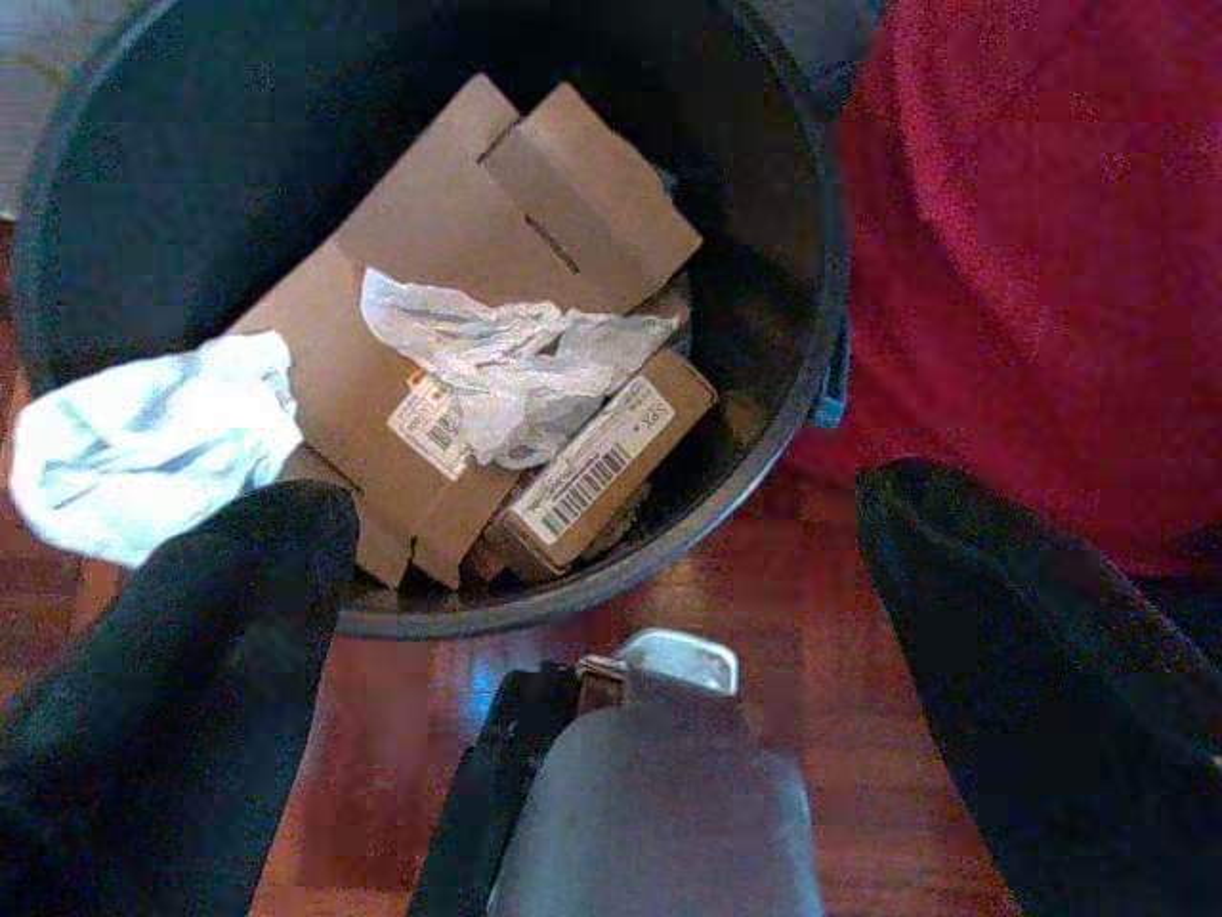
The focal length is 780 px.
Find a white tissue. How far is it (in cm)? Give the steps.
Location: (524, 400)
Edge pixels: (492, 459), (519, 305)
Apparent size = sqrt((519 - 492)^2 + (459 - 305)^2) = 156 px
True size ≈ 8.2 cm
Distance from the camera = focal length * true size / apparent size = 780 * 8.2 / 156 = 41.0 cm
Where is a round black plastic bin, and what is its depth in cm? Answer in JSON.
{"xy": [222, 132], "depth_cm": 35.4}
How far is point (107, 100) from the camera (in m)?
0.302
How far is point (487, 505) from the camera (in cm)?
40.3
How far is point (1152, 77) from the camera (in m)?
0.221
